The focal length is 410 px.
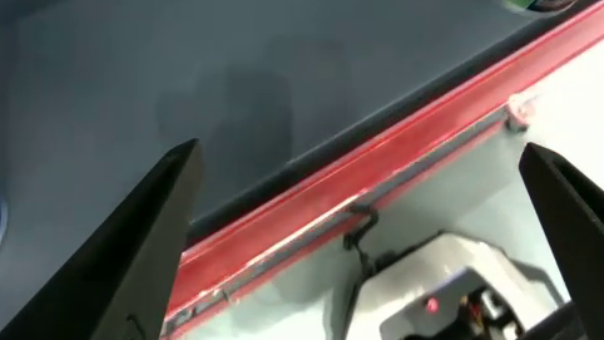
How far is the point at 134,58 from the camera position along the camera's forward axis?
0.22 metres

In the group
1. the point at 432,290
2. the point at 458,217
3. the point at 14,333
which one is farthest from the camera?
the point at 458,217

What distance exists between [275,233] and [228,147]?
0.05 m

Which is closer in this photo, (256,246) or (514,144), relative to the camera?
(256,246)

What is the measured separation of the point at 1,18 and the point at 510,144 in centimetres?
130.8

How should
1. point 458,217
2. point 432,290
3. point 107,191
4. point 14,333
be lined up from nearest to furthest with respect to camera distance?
point 14,333 → point 107,191 → point 432,290 → point 458,217

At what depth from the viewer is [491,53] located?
0.22 meters

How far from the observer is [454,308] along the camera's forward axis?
94.6cm

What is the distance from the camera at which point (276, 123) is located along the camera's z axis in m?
0.21

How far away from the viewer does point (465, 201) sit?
3.979 feet

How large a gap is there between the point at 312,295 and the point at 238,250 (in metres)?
0.92

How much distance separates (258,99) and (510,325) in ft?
3.29

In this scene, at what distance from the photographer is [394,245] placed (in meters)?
1.17

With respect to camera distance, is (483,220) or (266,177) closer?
(266,177)

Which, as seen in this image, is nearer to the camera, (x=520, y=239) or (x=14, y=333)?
(x=14, y=333)

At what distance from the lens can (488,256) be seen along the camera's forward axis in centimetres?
94.8

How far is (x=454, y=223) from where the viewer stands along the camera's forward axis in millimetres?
1201

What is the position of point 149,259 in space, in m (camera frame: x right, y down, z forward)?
(-0.033, 0.020, 0.094)

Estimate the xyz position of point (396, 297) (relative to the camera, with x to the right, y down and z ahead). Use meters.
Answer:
(0.219, 0.295, 0.927)

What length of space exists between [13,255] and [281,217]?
4.78 inches

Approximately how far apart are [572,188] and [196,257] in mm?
160

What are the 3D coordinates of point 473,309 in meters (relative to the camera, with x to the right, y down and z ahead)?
(0.411, 0.335, 0.950)

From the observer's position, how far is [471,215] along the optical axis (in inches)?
47.65
